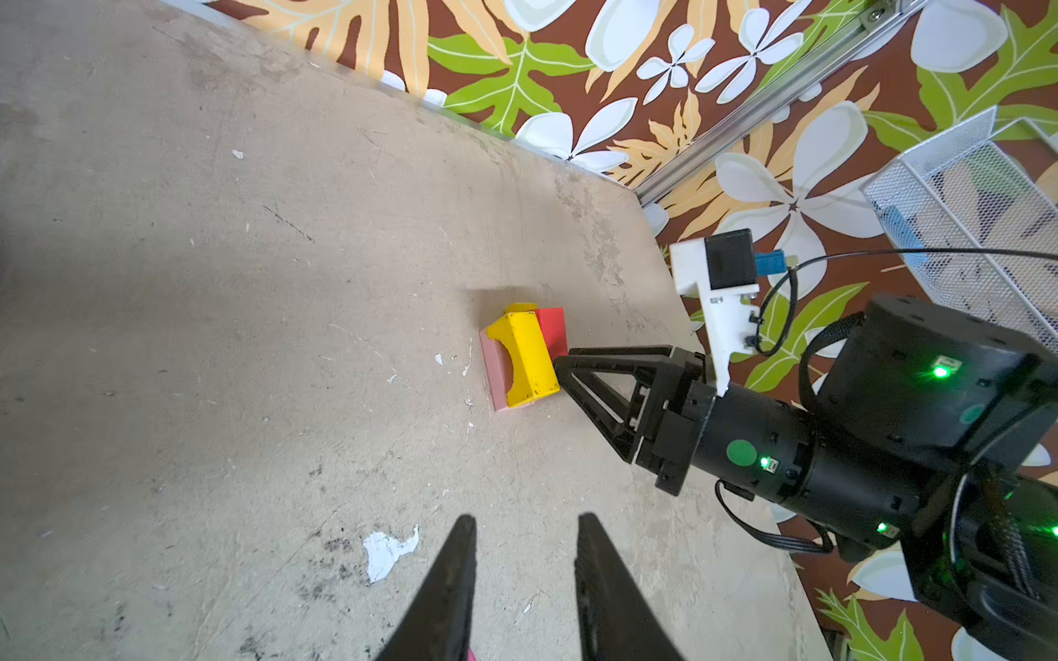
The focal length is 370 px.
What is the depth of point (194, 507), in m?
0.153
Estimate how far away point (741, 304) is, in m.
0.212
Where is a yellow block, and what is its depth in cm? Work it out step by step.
Location: (516, 331)
Edges: (508, 312), (534, 400)
Apparent size = √((534 - 508)² + (400 - 312)²) = 92 px
Actual size ≈ 5.9 cm
Distance = focal length × actual size / apparent size = 370 × 5.9 / 92 = 23.7 cm
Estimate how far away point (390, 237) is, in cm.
27.0
